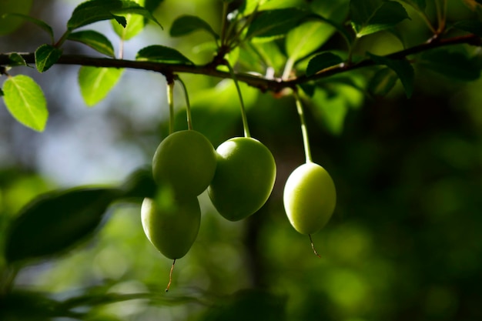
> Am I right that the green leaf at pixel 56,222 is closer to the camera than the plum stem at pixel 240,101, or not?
yes
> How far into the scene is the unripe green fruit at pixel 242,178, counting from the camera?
19.2 centimeters
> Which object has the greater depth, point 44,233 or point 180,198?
point 180,198
